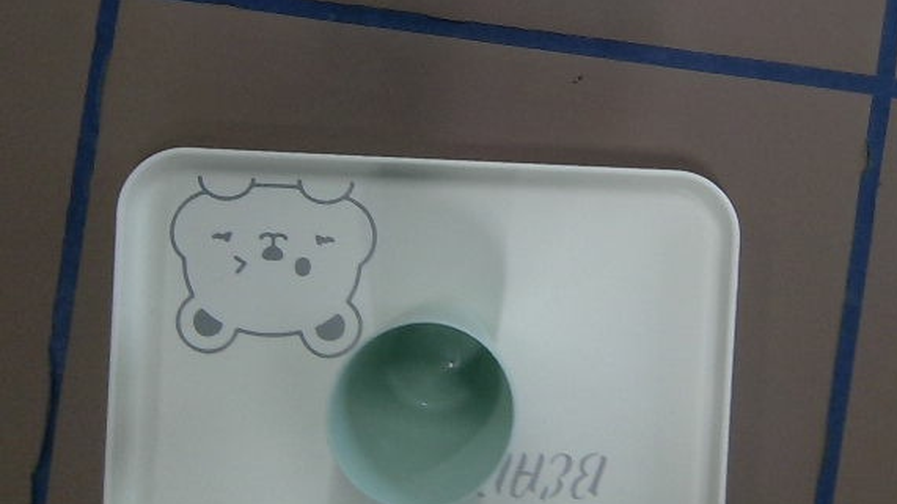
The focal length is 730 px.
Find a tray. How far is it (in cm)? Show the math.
Position in the image: (599, 272)
Edge pixels: (111, 334), (731, 362)
Apparent span = sqrt((731 - 111)^2 + (362 - 334)^2) = 621 px
Actual span: about 31.0 cm
Distance from the camera = focal length * actual span / apparent span = 730 * 31.0 / 621 = 36.4 cm
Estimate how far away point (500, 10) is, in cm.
37.3
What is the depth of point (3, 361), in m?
0.366
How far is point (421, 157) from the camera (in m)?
0.371
